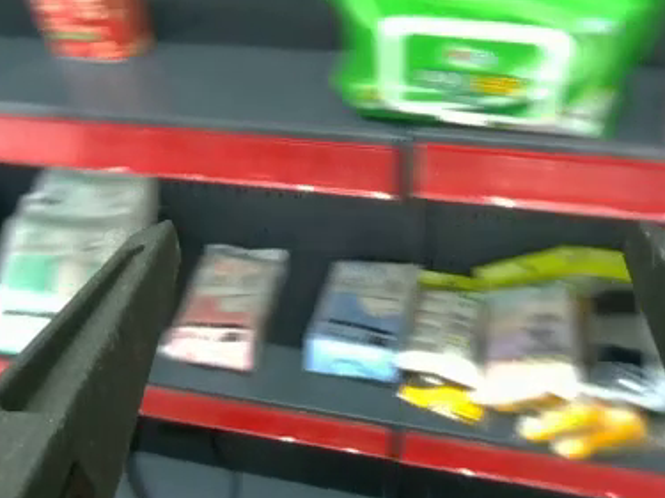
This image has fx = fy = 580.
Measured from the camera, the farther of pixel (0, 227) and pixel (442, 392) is pixel (0, 227).
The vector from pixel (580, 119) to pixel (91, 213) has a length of 723 mm.
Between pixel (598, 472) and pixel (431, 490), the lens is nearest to pixel (598, 472).
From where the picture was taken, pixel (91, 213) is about 886 mm away.
